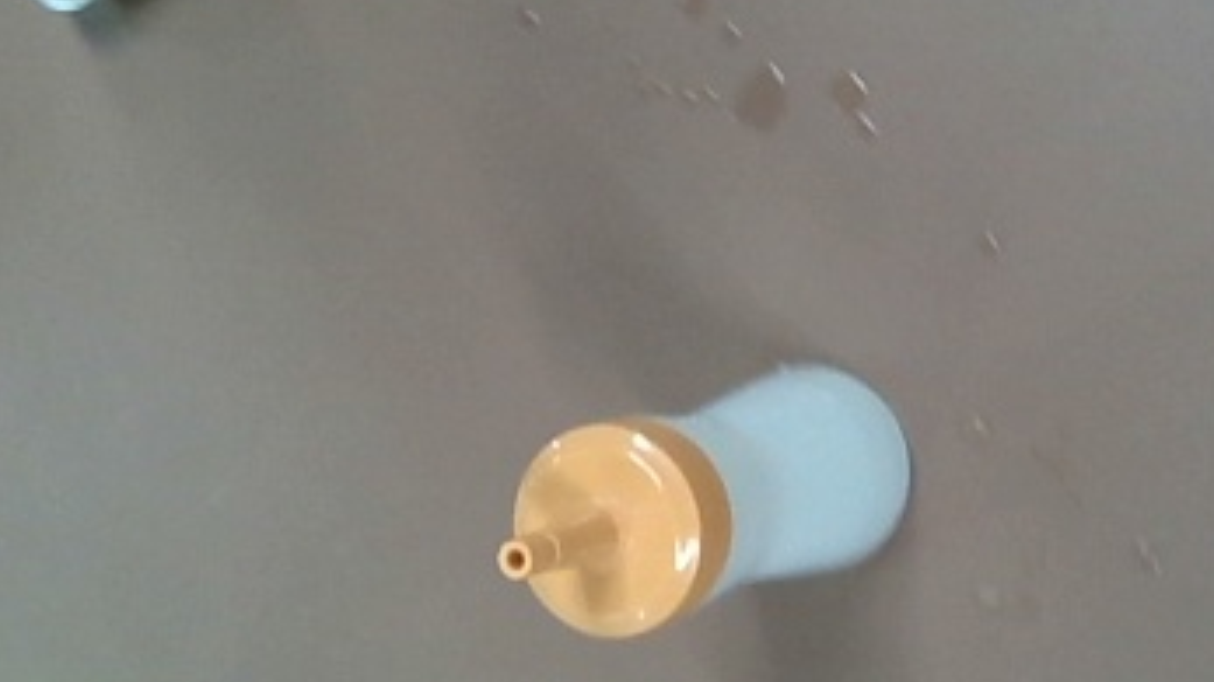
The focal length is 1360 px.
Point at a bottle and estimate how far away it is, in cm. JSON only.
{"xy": [641, 515], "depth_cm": 33.0}
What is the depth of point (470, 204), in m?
0.544
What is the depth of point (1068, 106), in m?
0.449
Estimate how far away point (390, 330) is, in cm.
55.9
